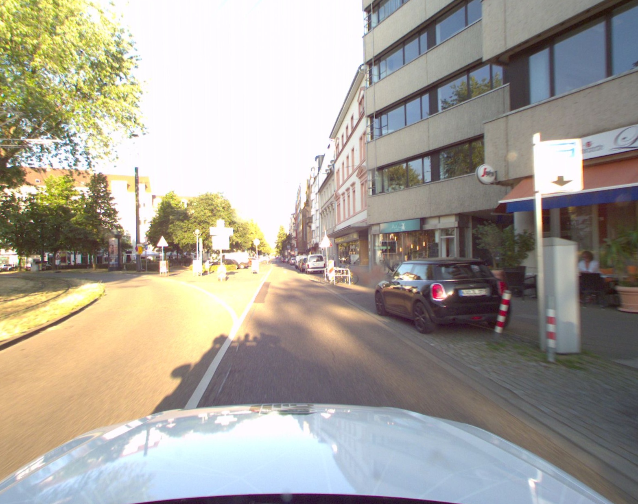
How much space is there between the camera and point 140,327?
863cm

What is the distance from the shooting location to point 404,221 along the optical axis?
26.3 m

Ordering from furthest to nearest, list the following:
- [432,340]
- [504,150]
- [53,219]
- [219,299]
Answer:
1. [53,219]
2. [219,299]
3. [504,150]
4. [432,340]

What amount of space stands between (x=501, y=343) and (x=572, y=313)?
390 cm

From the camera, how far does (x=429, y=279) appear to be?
7901 mm

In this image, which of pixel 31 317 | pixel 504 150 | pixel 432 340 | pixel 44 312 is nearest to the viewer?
pixel 432 340

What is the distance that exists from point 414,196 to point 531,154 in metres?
13.4

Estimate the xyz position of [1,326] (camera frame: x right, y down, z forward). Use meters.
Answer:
(-7.61, 1.75, 8.65)

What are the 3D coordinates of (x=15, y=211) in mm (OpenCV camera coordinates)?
(-20640, -2690, 24638)

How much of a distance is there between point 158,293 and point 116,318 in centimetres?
770

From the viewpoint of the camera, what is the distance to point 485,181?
12649 millimetres

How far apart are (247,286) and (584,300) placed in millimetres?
14358

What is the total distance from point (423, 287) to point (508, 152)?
23.2 feet

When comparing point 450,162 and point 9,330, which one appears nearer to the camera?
point 9,330

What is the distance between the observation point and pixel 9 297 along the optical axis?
53.7 ft

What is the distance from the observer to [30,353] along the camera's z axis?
249 inches

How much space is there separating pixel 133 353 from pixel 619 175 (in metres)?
11.2

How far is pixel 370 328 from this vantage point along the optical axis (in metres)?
8.51

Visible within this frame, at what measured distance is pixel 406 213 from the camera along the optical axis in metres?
26.1

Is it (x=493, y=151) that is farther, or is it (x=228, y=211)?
(x=228, y=211)

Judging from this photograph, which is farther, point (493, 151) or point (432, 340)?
point (493, 151)

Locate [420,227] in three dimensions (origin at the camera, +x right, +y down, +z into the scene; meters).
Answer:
(6.09, -1.48, 25.12)

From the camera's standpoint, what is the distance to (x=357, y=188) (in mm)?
34831
